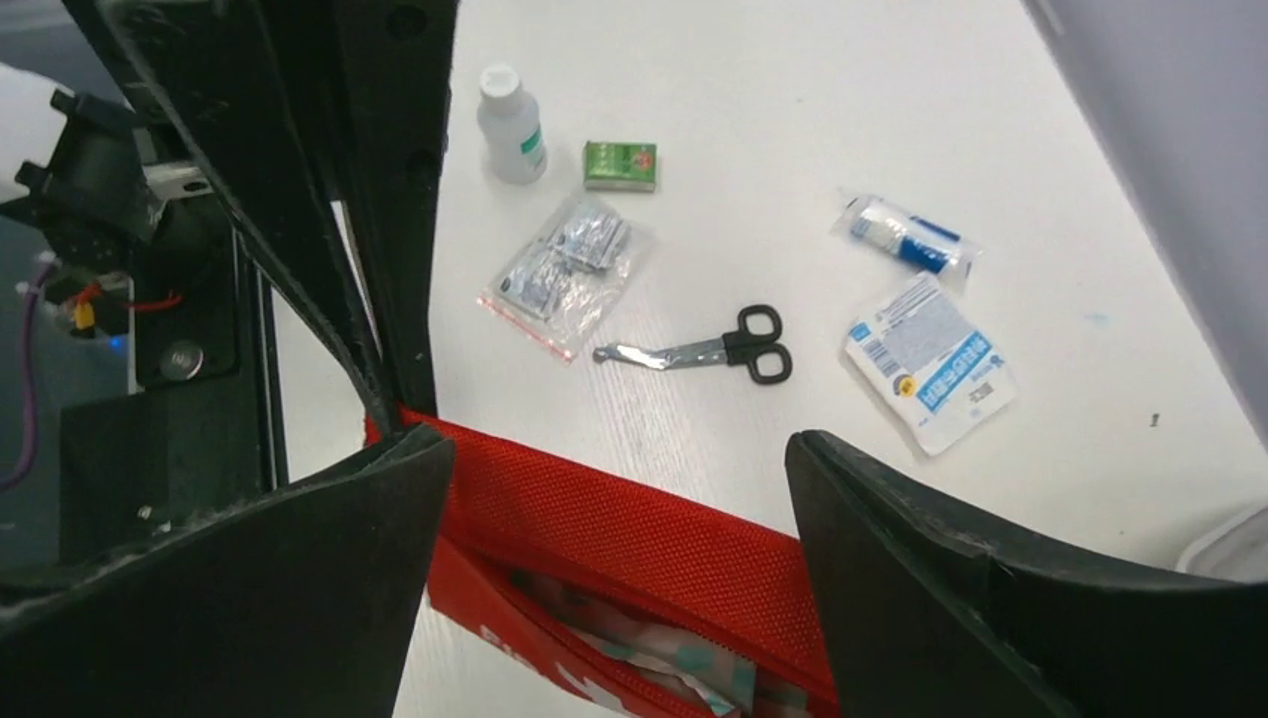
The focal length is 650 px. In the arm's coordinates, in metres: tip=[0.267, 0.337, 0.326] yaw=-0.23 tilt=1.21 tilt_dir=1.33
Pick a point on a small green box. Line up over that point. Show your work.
Small green box: at (618, 160)
Going straight down, the gripper lands at: (607, 532)
Error right in the picture ~ 0.003 m
Error up in the picture ~ 0.283 m
Picture right, in the arm's axes = (cos(yaw), sin(yaw)) = (cos(-0.23), sin(-0.23)) = (0.974, -0.228)
Picture up, in the arm's axes = (-sin(yaw), cos(yaw)) = (0.228, 0.974)
Move = error right * picture right + error up * picture up = 0.003 * (0.974, -0.228) + 0.283 * (0.228, 0.974) = (0.067, 0.275) m
Target = tip + move = (0.267, 0.337) + (0.067, 0.275) = (0.334, 0.612) m
Distance to move = sqrt(0.067**2 + 0.275**2) = 0.283 m
Lined up before the move (within 0.02 m)? 0.283 >= 0.02, so no
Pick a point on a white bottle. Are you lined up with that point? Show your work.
White bottle: at (509, 118)
Going straight down, the gripper lands at: (607, 532)
Error right in the picture ~ -0.075 m
Error up in the picture ~ 0.273 m
Picture right, in the arm's axes = (cos(yaw), sin(yaw)) = (cos(-0.23), sin(-0.23)) = (0.974, -0.228)
Picture up, in the arm's axes = (-sin(yaw), cos(yaw)) = (0.228, 0.974)
Move = error right * picture right + error up * picture up = -0.075 * (0.974, -0.228) + 0.273 * (0.228, 0.974) = (-0.011, 0.283) m
Target = tip + move = (0.267, 0.337) + (-0.011, 0.283) = (0.256, 0.620) m
Distance to move = sqrt((-0.011)**2 + 0.283**2) = 0.283 m
Lined up (within 0.02 m)? 0.283 >= 0.02, so no
